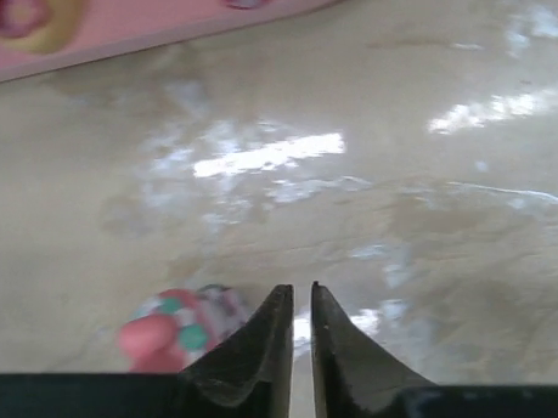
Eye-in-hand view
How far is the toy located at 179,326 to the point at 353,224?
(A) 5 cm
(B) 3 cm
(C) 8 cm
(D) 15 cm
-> C
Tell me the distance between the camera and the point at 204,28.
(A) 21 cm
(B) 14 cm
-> A
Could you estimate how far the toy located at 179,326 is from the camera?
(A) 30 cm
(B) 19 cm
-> B
